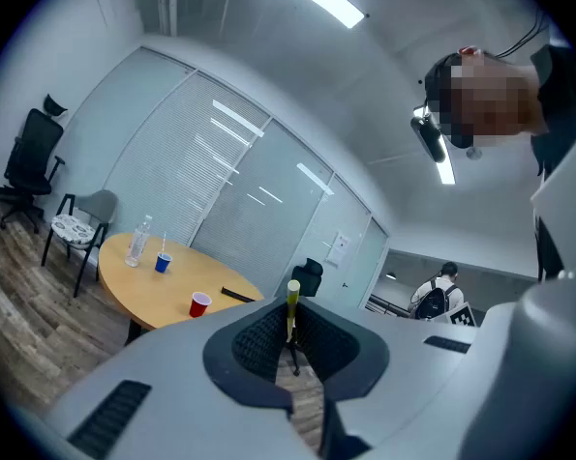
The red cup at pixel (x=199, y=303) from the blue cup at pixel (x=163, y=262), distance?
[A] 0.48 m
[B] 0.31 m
B
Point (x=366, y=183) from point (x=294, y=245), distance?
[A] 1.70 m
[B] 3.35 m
A
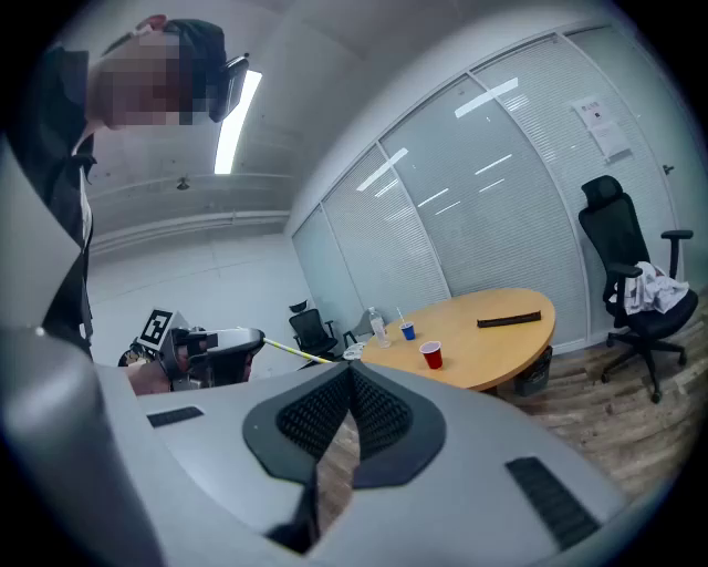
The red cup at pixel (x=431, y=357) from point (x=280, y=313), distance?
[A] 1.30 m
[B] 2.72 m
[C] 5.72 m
B
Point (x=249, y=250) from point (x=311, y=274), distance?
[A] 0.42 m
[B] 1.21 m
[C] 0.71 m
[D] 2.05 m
B
